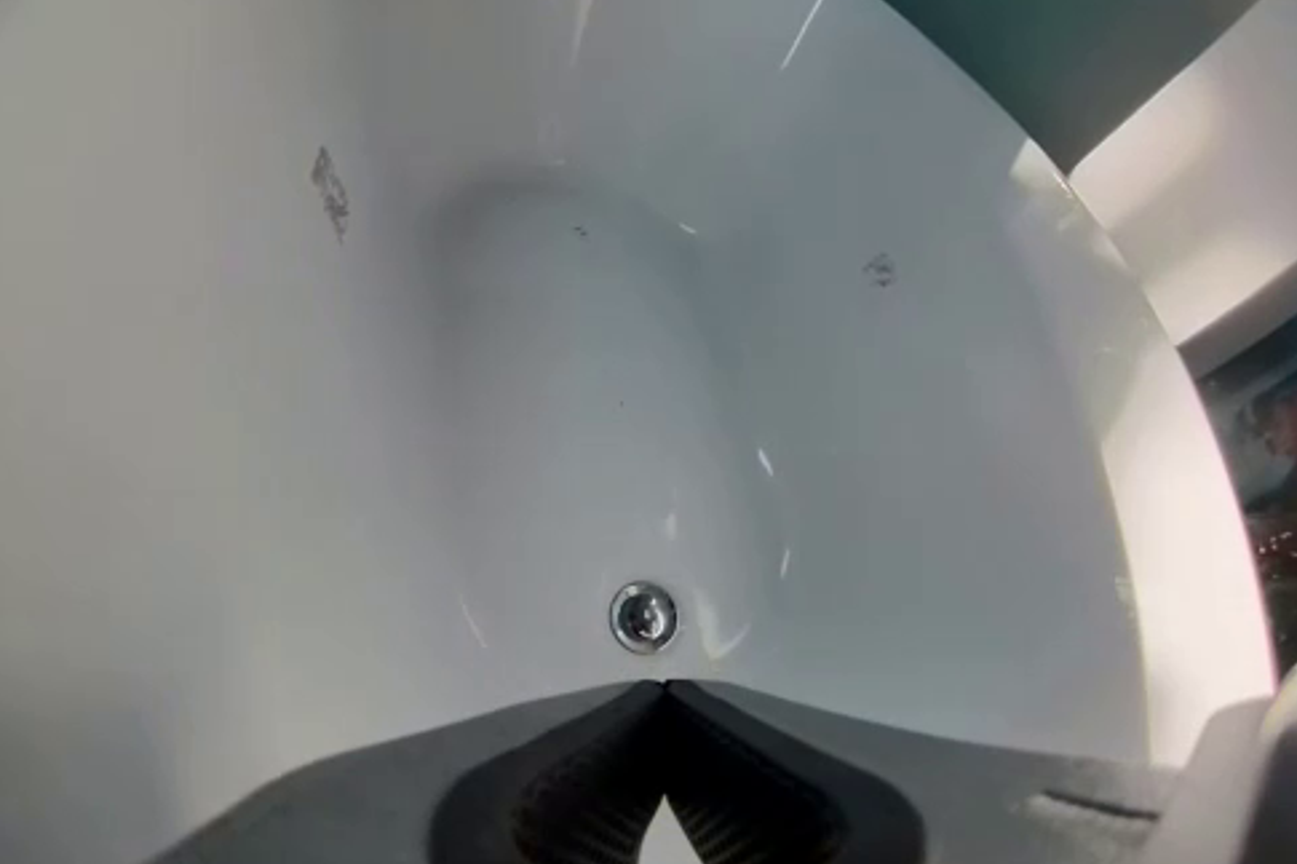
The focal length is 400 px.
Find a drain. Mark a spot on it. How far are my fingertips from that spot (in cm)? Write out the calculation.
Where the fingertips would meet: at (692, 676), depth ≈ 11.0 cm
Drain: at (645, 613), depth ≈ 37.6 cm
Ahead = object depth - fingertip depth = 37.6 - 11.0 = 26.6 cm
Right of the fingertips ≈ -2.6 cm
Down from the fingertips ≈ 6.4 cm
Total distance = sqrt(ahead^2 + right^2 + down^2) = sqrt(26.6^2 + (-2.6)^2 + 6.4^2) = 27.5 cm
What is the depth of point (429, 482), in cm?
34.4
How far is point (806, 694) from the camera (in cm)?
36.3
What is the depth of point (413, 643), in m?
0.294
